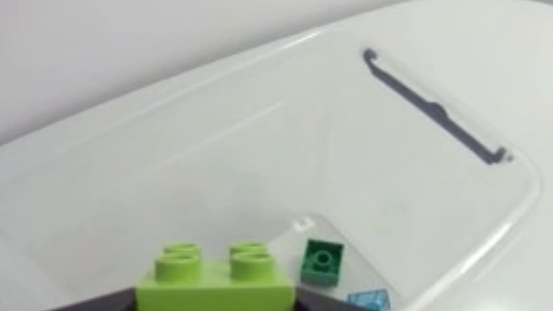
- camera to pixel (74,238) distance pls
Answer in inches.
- That's 10.9 in.
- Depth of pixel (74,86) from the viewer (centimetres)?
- The depth is 52.1 cm.
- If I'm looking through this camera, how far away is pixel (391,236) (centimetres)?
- 37.3 cm.
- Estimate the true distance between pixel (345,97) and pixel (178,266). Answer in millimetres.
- Around 274 mm, point to point.
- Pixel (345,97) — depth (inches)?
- It's 13.6 in away.
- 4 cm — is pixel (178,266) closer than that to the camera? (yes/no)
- No.
